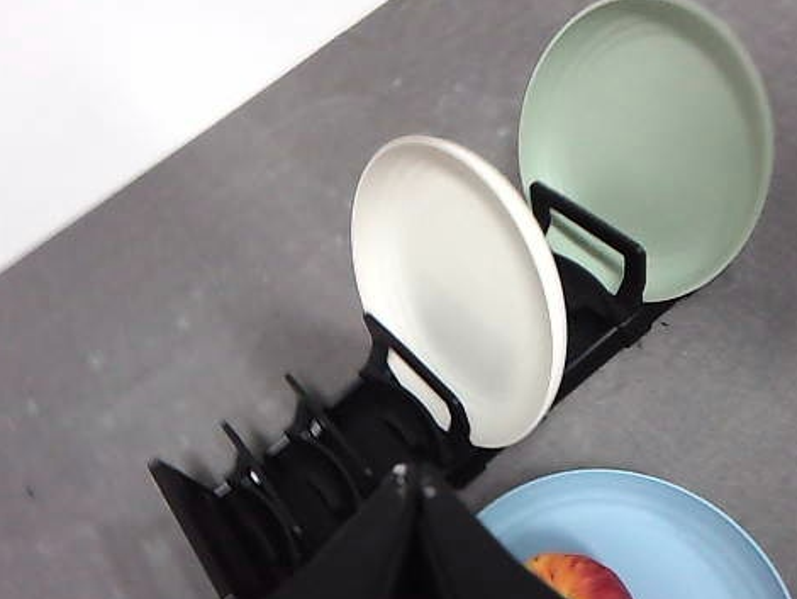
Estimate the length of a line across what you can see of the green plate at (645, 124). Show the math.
True size ≈ 18.4 cm
Opposite edges: (552, 39), (754, 226)
Apparent size = √((754 − 552)² + (226 − 39)²) = 275 px
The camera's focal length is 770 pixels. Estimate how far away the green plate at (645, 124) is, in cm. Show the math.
Distance = focal length × true size / apparent size = 770 × 18.4 / 275 = 51.5 cm
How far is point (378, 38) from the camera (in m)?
0.845
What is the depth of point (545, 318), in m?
0.420
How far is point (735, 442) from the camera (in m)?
0.481
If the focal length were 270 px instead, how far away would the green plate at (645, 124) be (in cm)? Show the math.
Distance = focal length × true size / apparent size = 270 × 18.4 / 275 = 18.1 cm
